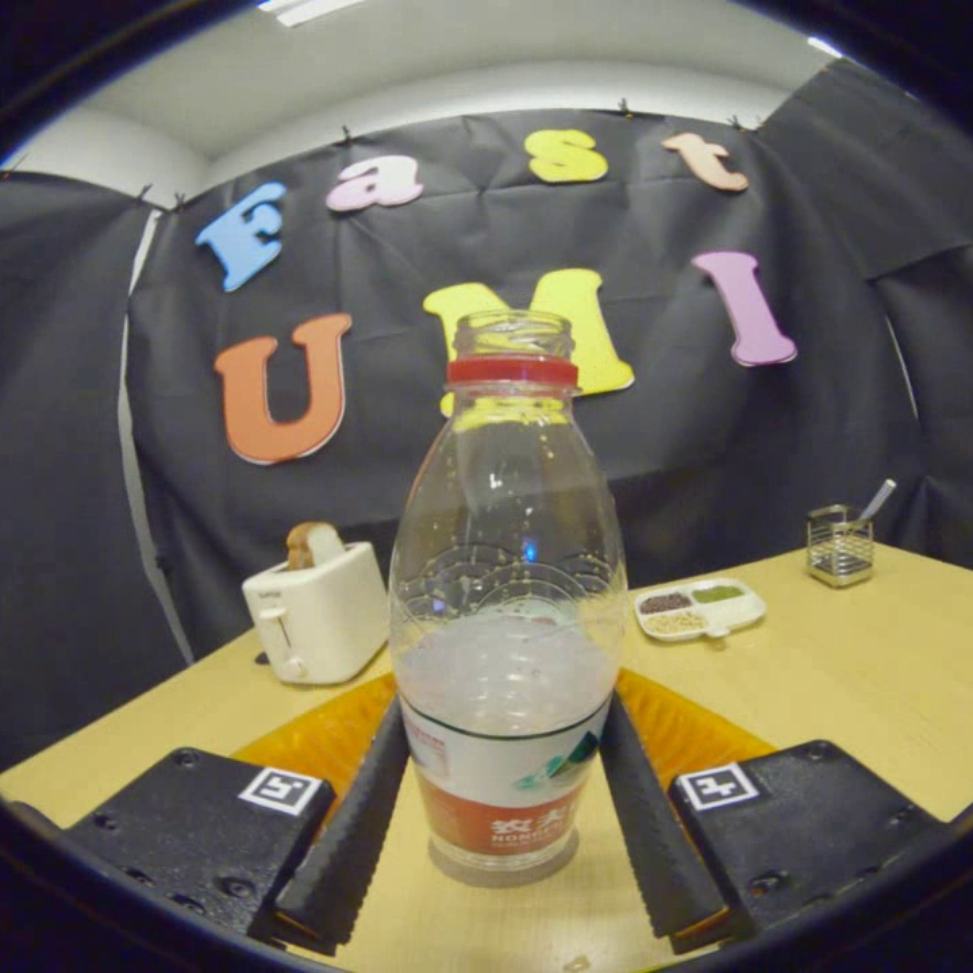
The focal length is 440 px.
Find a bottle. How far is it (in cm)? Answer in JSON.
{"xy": [508, 556], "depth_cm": 9.6}
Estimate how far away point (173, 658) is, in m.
0.733
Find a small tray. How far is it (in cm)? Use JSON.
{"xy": [677, 612], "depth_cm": 49.1}
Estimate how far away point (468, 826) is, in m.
0.106
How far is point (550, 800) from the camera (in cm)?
10.3
